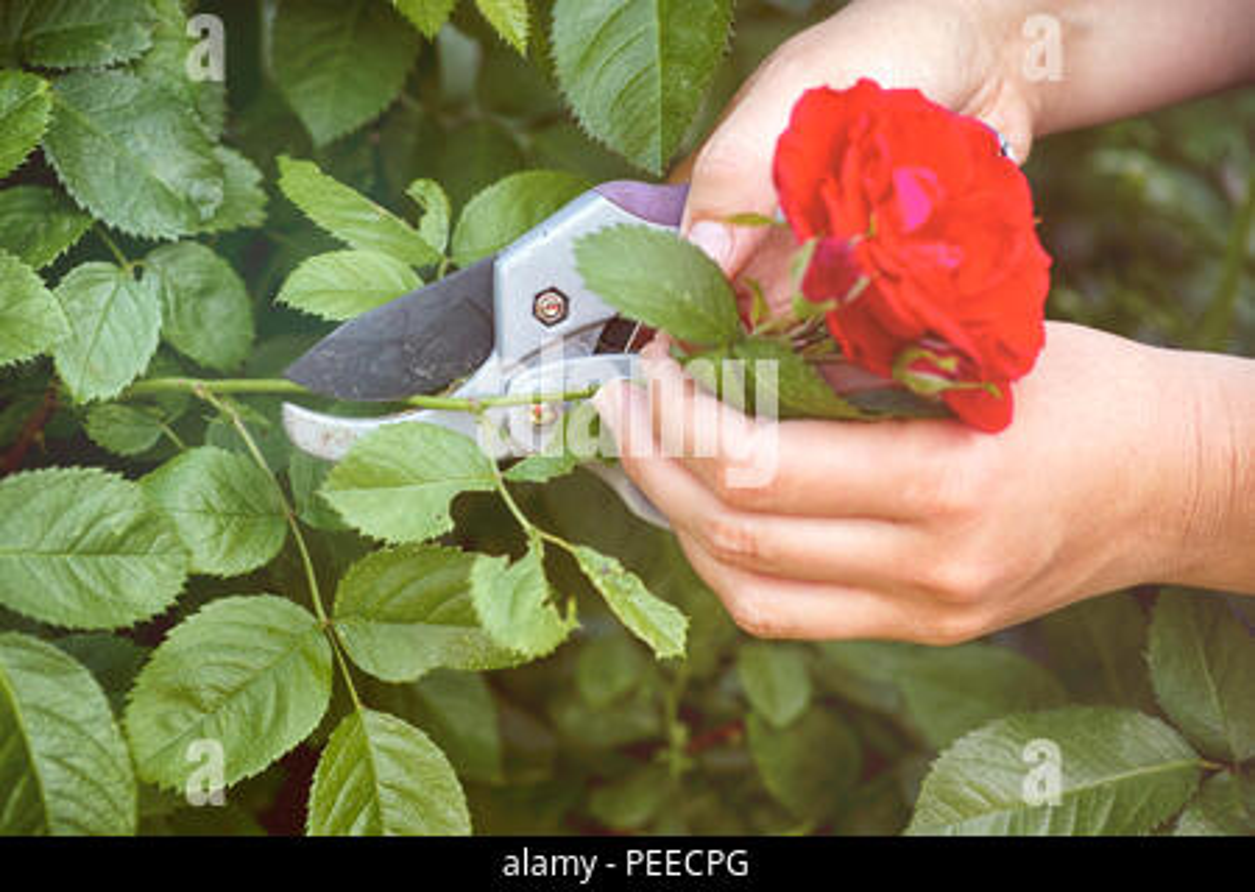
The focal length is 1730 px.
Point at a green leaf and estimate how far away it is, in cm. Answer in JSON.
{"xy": [1089, 776], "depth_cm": 46.8}
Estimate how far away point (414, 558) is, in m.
0.420
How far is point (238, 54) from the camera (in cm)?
52.1
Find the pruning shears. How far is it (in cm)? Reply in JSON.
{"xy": [492, 341], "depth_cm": 44.0}
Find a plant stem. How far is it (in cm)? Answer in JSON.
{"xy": [302, 391], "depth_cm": 46.7}
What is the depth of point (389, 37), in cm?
48.7
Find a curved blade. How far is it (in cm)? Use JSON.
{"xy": [408, 341], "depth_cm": 43.1}
